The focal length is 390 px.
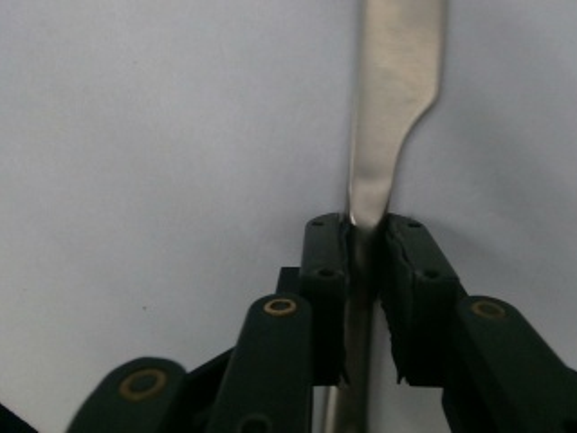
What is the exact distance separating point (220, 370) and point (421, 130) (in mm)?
68

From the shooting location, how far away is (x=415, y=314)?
6.6 centimetres

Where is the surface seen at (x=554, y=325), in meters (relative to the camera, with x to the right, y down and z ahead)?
(0.075, 0.031, 0.104)

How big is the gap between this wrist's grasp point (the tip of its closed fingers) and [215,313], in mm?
44

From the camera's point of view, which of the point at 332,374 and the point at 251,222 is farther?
the point at 251,222

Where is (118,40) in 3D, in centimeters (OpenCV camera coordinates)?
(-4.3, -4.5, 10.3)

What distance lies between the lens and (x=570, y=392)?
0.046 metres

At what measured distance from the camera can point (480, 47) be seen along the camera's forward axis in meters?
0.094

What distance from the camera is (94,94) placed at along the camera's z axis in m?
0.106

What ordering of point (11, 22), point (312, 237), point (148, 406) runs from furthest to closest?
point (11, 22), point (312, 237), point (148, 406)

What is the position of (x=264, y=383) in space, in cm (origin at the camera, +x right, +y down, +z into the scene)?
(-0.3, 2.1, 5.0)

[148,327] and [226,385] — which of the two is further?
[148,327]

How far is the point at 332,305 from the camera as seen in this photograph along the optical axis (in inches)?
2.69

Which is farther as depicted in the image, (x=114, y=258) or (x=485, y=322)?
(x=114, y=258)

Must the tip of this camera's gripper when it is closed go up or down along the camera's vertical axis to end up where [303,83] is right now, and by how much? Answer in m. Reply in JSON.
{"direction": "up", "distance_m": 0.040}

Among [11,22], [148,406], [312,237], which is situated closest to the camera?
[148,406]

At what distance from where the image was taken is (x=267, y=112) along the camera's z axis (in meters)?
0.102

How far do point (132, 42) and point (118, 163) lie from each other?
0.031 meters

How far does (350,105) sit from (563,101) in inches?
2.19

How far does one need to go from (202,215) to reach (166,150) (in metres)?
0.019

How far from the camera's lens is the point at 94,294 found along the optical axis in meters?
0.115

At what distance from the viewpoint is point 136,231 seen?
111mm

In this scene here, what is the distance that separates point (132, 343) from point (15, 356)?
0.035m

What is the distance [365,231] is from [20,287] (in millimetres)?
98

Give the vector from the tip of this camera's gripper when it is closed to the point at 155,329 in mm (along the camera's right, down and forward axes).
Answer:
(-56, 26, 4)

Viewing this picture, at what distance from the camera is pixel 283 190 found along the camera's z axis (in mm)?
105

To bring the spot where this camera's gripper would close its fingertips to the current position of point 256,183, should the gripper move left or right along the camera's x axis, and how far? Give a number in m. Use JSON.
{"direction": "left", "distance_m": 0.027}
